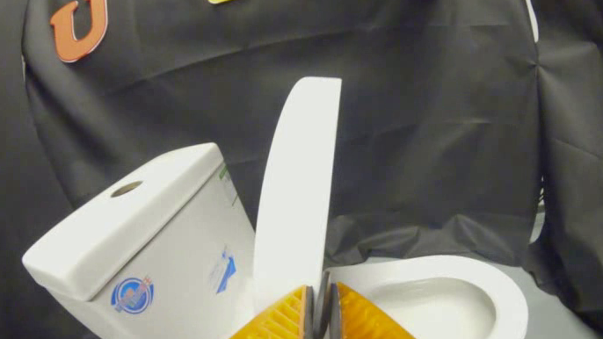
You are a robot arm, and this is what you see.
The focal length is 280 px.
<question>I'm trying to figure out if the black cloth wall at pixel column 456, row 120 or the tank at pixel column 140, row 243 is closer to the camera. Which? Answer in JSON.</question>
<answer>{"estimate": "tank"}</answer>
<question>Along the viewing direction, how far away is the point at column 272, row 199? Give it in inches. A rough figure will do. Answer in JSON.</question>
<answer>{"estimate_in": 5}</answer>
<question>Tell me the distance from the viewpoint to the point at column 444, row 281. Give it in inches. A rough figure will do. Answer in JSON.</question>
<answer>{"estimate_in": 17}</answer>
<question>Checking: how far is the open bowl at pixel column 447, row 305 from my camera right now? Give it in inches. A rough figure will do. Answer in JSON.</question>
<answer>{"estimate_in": 16}</answer>
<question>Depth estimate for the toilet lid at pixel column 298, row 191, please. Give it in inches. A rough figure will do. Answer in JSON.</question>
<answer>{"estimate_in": 5}</answer>
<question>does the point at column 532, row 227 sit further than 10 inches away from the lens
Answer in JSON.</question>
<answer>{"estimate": true}</answer>
